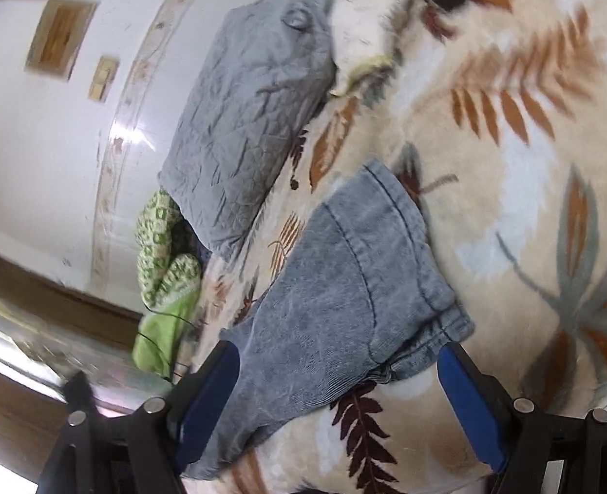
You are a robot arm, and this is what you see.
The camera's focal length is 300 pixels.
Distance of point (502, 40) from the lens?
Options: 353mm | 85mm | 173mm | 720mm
173mm

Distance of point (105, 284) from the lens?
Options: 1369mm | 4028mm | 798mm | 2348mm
1369mm

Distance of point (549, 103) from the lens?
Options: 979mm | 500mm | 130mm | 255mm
130mm

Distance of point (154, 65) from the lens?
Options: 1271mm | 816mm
816mm

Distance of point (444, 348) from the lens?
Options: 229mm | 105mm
105mm

